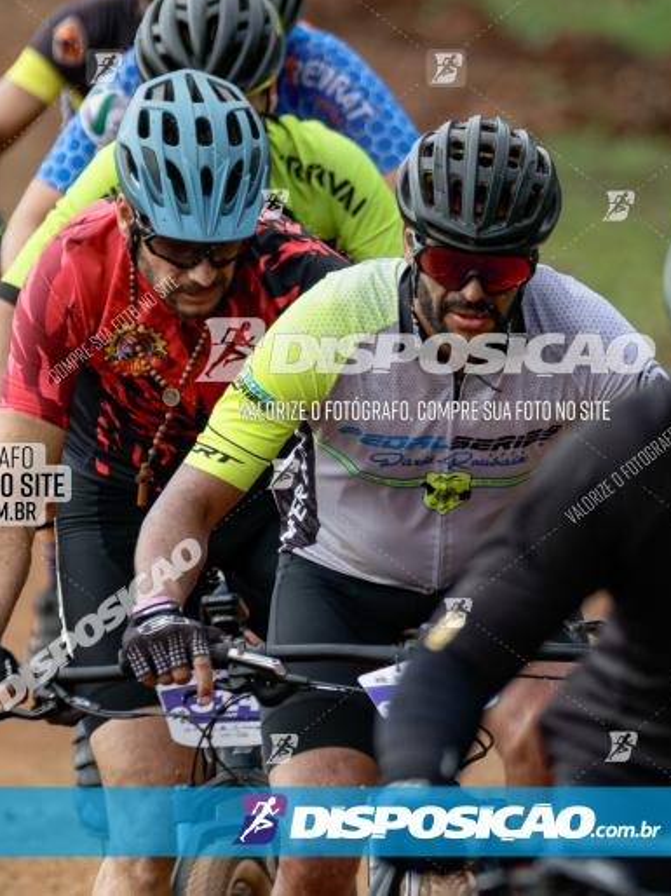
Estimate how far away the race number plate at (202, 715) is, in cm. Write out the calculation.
Edges: (164, 717), (262, 717)
Physical size ≈ 25.7 cm
Size in pixels = 262 - 164 = 98 px
Focal length ≈ 2510 px
Depth = focal length * physical size / size in pixels = 2510 * 25.7 / 98 = 658.2 cm
